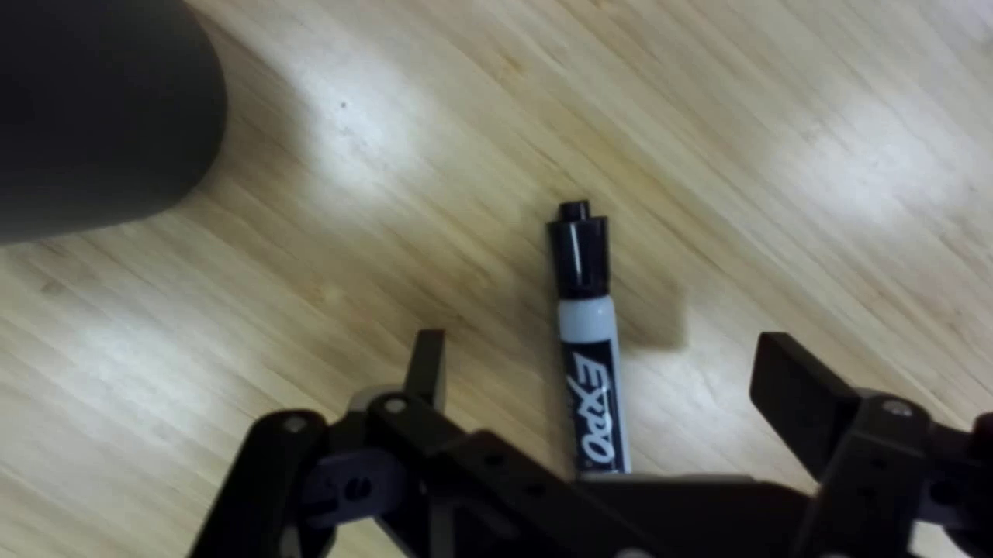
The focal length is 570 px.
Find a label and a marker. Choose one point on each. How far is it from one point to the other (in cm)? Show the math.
Label: pixel (591, 380), depth ≈ 16.0 cm
Marker: pixel (580, 254), depth ≈ 15.7 cm
Difference across the image ≈ 3.6 cm
Depth difference = 16.0 − 15.7 = 0.3 cm
Total distance = √(difference across the image² + depth difference²) = √(3.6² + 0.3²) = 3.6 cm
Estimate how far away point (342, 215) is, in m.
0.17
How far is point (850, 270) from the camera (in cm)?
18.6
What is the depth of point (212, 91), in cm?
14.8
